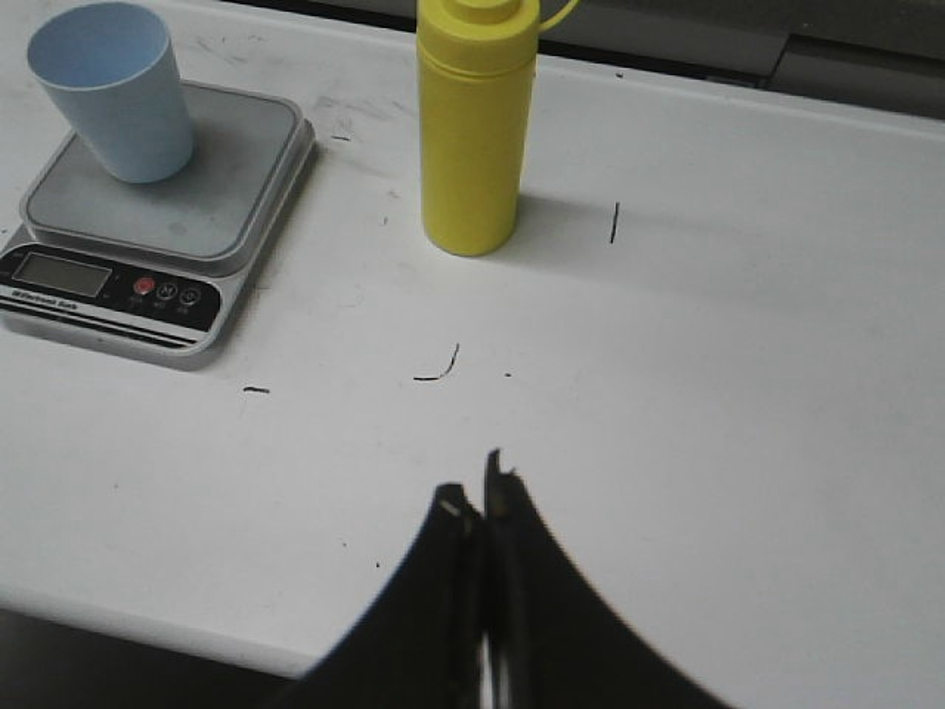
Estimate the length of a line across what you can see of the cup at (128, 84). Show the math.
Actual size ≈ 7.0 cm
Edge pixels: (71, 125), (171, 54)
Size in pixels = √((171 - 71)² + (125 - 54)²) = 123 px
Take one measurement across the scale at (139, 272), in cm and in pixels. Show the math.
Actual size ≈ 15.0 cm
Edge pixels: (45, 165), (257, 266)
Size in pixels = √((257 - 45)² + (266 - 165)²) = 235 px
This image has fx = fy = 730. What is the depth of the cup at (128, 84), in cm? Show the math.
Depth = focal length × actual size / size in pixels = 730 × 7.0 / 123 = 41.5 cm
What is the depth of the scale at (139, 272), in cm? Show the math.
Depth = focal length × actual size / size in pixels = 730 × 15.0 / 235 = 46.6 cm
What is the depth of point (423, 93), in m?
0.397
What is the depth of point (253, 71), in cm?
57.7
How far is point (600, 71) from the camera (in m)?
0.595
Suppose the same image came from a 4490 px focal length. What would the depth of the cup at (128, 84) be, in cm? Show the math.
Depth = focal length × actual size / size in pixels = 4490 × 7.0 / 123 = 255.5 cm
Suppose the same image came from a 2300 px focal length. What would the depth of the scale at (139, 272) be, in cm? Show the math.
Depth = focal length × actual size / size in pixels = 2300 × 15.0 / 235 = 146.8 cm
